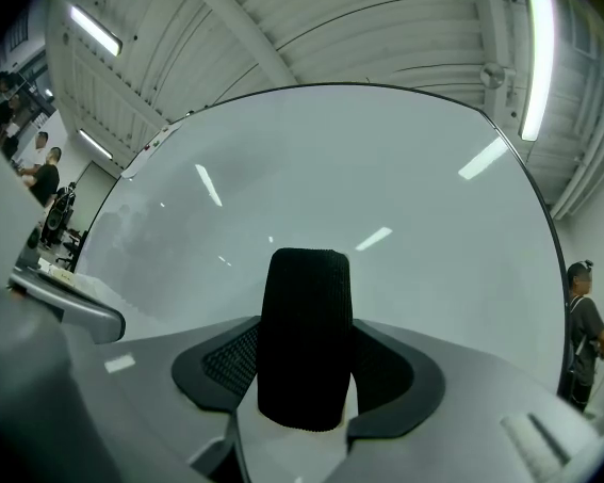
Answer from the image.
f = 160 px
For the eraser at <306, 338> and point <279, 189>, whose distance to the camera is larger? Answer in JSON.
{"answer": "point <279, 189>"}
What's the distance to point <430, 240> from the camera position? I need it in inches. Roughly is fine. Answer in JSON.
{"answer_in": 5}
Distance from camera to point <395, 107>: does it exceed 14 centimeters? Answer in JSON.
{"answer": true}
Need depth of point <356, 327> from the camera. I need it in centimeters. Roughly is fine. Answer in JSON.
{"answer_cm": 8}
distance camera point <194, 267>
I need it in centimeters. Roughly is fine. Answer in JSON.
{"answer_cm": 17}
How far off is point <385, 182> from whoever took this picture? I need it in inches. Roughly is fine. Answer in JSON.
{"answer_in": 7}
